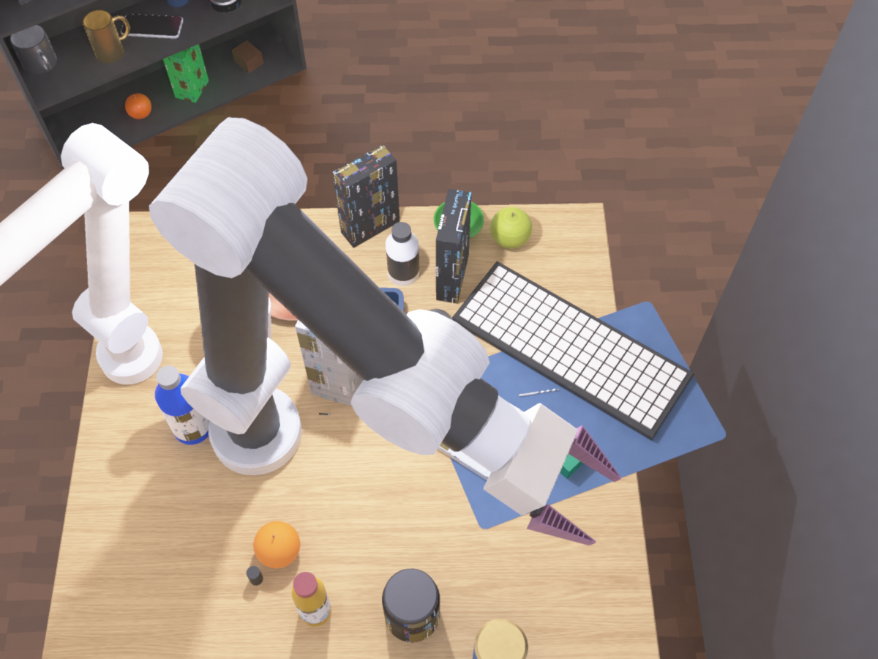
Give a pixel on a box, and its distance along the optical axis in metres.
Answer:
[367,195], 1.617 metres

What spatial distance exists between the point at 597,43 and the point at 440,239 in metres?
1.801

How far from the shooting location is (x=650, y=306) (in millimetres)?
1651

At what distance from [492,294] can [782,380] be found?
0.500 m

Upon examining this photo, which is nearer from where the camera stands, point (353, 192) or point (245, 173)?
point (245, 173)

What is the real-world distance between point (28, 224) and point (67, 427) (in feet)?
4.440

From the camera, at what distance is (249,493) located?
4.911ft

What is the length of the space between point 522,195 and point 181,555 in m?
1.634

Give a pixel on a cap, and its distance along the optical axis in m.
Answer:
(254, 575), 1.406 m

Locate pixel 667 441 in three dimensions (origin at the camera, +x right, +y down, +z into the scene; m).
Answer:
(0.337, 0.166, 1.536)

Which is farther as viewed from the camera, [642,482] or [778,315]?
[642,482]

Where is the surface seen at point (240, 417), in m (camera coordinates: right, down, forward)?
(-0.254, 0.112, 1.333)

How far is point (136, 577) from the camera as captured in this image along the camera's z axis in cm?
143.7

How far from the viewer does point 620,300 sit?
2.653 meters

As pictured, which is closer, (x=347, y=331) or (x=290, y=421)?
(x=347, y=331)

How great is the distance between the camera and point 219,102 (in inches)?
116.78

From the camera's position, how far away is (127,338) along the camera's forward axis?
149.3 cm

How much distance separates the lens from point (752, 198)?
281.2cm

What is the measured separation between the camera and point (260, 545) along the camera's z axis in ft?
4.609
